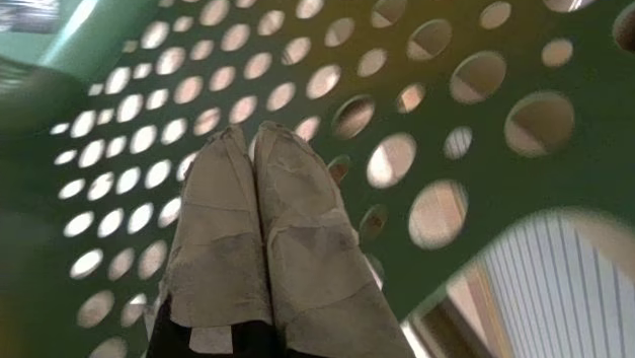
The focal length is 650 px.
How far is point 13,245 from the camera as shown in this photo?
1.143 feet

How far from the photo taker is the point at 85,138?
39.4 centimetres

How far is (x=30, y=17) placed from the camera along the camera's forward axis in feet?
1.345

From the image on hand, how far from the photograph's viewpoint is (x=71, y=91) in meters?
0.429

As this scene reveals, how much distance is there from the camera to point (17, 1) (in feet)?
1.317

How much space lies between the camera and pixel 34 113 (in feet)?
1.390

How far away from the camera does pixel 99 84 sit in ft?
1.356
